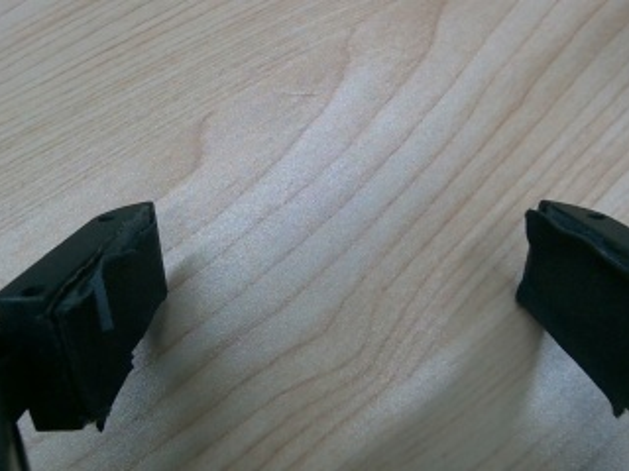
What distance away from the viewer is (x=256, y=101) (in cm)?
12.2

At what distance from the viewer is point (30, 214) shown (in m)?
0.107

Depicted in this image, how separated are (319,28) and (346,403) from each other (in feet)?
0.361

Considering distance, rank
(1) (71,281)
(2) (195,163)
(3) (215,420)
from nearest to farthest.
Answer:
(1) (71,281) < (3) (215,420) < (2) (195,163)

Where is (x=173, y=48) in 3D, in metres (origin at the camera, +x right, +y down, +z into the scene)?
(-0.043, -0.057, 0.130)

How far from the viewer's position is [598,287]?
0.237 feet

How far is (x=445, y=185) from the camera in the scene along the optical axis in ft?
0.364

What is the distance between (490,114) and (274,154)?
0.204ft

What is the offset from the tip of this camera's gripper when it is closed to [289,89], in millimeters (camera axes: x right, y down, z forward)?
(-12, -38, 16)

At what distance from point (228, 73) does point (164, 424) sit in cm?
9.5

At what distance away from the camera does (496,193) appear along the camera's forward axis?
11.0 cm

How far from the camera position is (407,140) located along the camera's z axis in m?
0.117

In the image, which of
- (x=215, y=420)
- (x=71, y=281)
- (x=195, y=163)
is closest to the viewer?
(x=71, y=281)

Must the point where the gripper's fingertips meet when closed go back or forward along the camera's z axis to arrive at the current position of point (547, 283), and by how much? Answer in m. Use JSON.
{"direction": "back", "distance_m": 0.024}

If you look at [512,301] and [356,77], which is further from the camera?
[356,77]

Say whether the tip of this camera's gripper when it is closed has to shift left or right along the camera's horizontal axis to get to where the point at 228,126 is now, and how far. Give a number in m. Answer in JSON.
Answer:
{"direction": "left", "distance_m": 0.028}

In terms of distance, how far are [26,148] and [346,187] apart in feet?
0.287

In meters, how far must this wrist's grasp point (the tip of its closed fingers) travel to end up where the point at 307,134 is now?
0.026

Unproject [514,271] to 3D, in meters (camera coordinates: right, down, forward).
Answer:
(0.048, 0.009, 0.101)

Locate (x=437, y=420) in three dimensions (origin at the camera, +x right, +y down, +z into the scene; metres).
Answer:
(0.025, 0.039, 0.088)

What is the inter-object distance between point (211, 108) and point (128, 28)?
0.043 meters

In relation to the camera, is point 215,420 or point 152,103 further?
point 152,103

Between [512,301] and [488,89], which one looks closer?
[512,301]

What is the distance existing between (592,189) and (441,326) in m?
0.057

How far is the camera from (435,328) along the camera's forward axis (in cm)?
9.6

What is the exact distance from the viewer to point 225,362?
0.093 meters

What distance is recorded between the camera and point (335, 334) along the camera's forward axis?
0.095 metres
